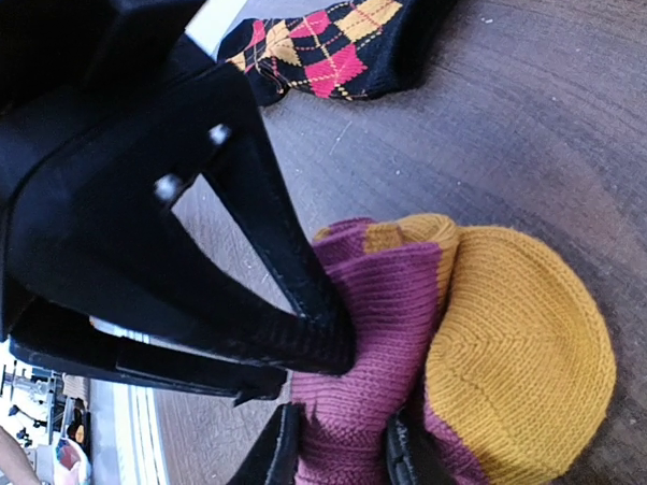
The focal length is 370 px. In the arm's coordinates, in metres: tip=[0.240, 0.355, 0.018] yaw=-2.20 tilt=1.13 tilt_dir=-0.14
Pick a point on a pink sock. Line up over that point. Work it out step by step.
Pink sock: pixel (385, 334)
Spot straight below the gripper: (342, 419)
Error right in the image ≈ 0.022 m
Error up in the image ≈ 0.020 m
Image right, in the arm's axes = (cos(yaw), sin(yaw)) = (cos(-2.20), sin(-2.20)) = (-0.589, -0.808)
Image up, in the arm's axes = (-sin(yaw), cos(yaw)) = (0.808, -0.589)
Move = error right × image right + error up × image up = 0.022 × (-0.589, -0.808) + 0.020 × (0.808, -0.589) = (0.003, -0.030) m
Target = tip + move = (0.240, 0.355) + (0.003, -0.030) = (0.243, 0.325) m
Distance to move = √(0.003² + (-0.030)²) = 0.030 m
Lined up before moving (within 0.02 m)? 0.030 ≥ 0.02, so no
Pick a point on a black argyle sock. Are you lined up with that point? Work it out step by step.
Black argyle sock: pixel (331, 39)
Spot straight below the gripper: (342, 419)
Error right in the image ≈ -0.009 m
Error up in the image ≈ 0.191 m
Image right, in the arm's axes = (cos(yaw), sin(yaw)) = (cos(-2.20), sin(-2.20)) = (-0.589, -0.808)
Image up, in the arm's axes = (-sin(yaw), cos(yaw)) = (0.808, -0.589)
Move = error right × image right + error up × image up = -0.009 × (-0.589, -0.808) + 0.191 × (0.808, -0.589) = (0.160, -0.105) m
Target = tip + move = (0.240, 0.355) + (0.160, -0.105) = (0.400, 0.250) m
Distance to move = √(0.160² + (-0.105)²) = 0.191 m
Lined up (within 0.02 m)? 0.191 ≥ 0.02, so no
